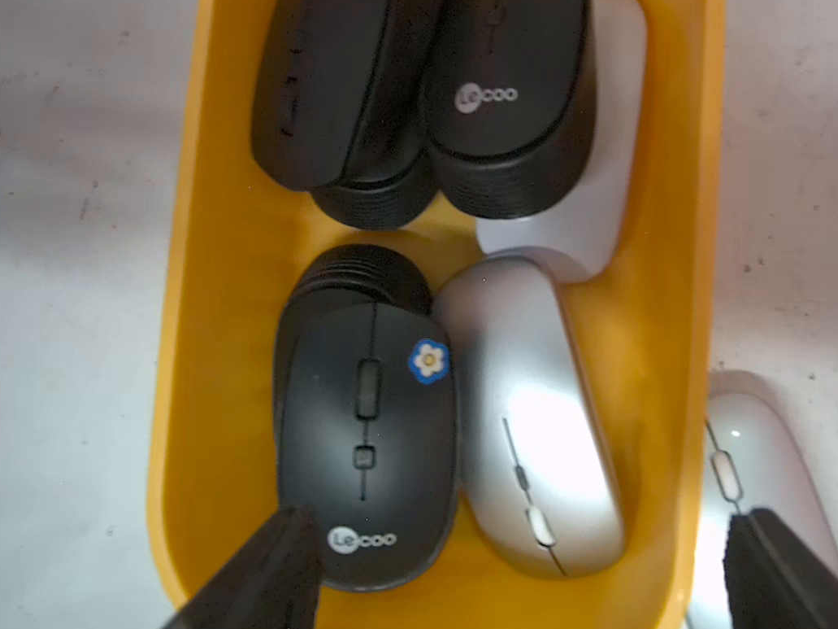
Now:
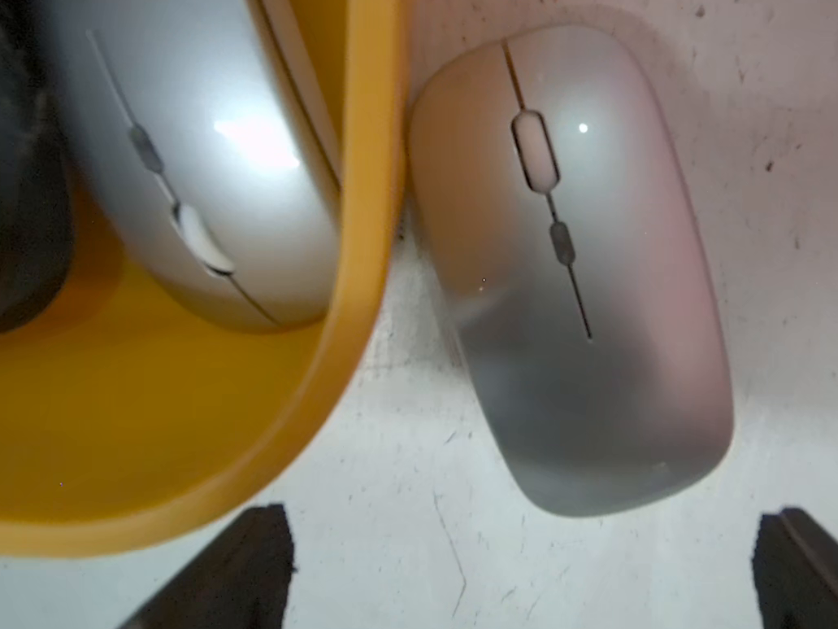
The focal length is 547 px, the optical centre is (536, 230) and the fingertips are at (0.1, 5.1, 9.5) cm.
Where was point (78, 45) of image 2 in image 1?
[489, 420]
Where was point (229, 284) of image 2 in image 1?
[547, 551]
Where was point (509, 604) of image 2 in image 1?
out of view
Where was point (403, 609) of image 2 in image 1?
out of view
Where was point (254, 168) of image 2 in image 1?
[580, 489]
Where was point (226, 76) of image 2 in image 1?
[572, 441]
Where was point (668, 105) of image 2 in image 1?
[798, 436]
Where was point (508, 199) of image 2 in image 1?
[711, 504]
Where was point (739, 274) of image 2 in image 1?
out of view
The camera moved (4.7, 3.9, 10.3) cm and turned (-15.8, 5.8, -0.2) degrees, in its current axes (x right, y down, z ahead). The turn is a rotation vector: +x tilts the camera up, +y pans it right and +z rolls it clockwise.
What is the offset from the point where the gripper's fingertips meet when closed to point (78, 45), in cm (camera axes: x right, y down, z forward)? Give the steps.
Same point in image 1: (489, 420)
Lens distortion: small
Without the rotation = (489, 420) rotated by (15.8, -5.8, 0.2) degrees = (436, 263)
Disparity in x = 436 − 78 = 358 px
Pixels from centre = 436 − 536 = -100 px
Depth = (focal length × move right − pixels from centre × move ahead) ÷ disparity = (547 × 4.7 − (-100) × 10.3) ÷ 358 = (2570.9 − (-1030)) ÷ 358 = 3600.9 ÷ 358 = 10.1 cm
Right of the camera ≈ -8.5 cm
Down from the camera ≈ -3.2 cm
From the fingertips = (right, down, depth) − fingertips = (-8.5, -3.2, 10.1) − (0.1, 5.1, 9.5) = (-8.6, -8.3, 0.6) cm
Between the fingers? no
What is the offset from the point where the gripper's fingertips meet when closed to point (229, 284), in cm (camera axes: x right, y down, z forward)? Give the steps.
Same point in image 1: (547, 551)
Lens distortion: small
Without the rotation = (547, 551) rotated by (15.8, -5.8, 0.2) degrees = (492, 373)
Disparity in x = 492 − 229 = 263 px
Pixels from centre = 492 − 536 = -44 px
Depth = (focal length × move right − pixels from centre × move ahead) ÷ disparity = (547 × 4.7 − (-44) × 10.3) ÷ 263 = (2570.9 − (-453.2)) ÷ 263 = 3024.1 ÷ 263 = 11.5 cm
Right of the camera = (x − centre x) × depth ÷ focal length = (229 − 536) × 11.5 ÷ 547 = -6.5 cm
Down from the camera = (y − centre y) × depth ÷ focal length = (284 − 230) × 11.5 ÷ 547 = 1.1 cm
From the fingertips = (right, down, depth) − fingertips = (-6.5, 1.1, 11.5) − (0.1, 5.1, 9.5) = (-6.6, -4.0, 2.0) cm
Between the fingers? no
